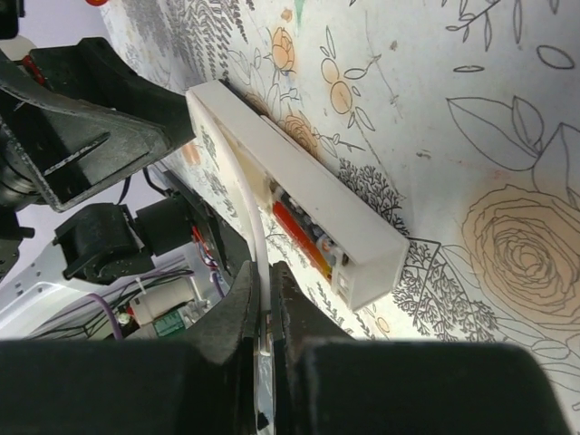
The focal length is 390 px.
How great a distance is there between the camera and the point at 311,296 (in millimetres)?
247

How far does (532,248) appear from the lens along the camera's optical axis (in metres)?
0.097

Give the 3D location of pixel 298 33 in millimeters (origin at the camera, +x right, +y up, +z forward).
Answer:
(3, 68, 145)

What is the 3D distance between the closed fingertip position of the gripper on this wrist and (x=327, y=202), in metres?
0.034

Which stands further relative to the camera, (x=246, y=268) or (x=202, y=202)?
(x=202, y=202)

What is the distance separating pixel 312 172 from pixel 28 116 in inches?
6.98

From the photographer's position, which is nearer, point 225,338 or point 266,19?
point 225,338

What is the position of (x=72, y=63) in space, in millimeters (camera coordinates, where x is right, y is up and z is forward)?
(-154, 109, 268)

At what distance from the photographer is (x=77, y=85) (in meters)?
0.265

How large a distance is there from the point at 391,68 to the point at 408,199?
0.042 m

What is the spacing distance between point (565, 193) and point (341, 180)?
0.085 m

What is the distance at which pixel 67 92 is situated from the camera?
256 mm

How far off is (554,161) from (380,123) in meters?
0.053

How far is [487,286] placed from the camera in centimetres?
11.6

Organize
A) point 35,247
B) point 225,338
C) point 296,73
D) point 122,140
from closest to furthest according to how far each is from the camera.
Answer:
point 225,338 → point 296,73 → point 122,140 → point 35,247

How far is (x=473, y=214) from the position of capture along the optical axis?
109mm

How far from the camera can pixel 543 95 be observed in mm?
81

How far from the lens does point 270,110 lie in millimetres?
192

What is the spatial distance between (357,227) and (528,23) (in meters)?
0.078

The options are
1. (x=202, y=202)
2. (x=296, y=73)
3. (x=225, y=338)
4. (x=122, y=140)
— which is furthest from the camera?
(x=202, y=202)

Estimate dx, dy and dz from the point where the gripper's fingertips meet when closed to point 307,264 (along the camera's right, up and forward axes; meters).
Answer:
(0.019, -0.007, 0.082)

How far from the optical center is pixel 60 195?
228 millimetres

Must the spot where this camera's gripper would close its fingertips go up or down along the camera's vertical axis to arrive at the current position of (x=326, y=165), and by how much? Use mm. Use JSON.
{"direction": "up", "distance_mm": 42}

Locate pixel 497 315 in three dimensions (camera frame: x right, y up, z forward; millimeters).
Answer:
(60, -29, 117)

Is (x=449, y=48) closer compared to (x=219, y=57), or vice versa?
(x=449, y=48)

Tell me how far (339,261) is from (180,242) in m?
0.373

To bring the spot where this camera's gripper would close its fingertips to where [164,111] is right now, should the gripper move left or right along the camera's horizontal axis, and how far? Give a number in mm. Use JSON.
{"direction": "left", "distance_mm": 78}
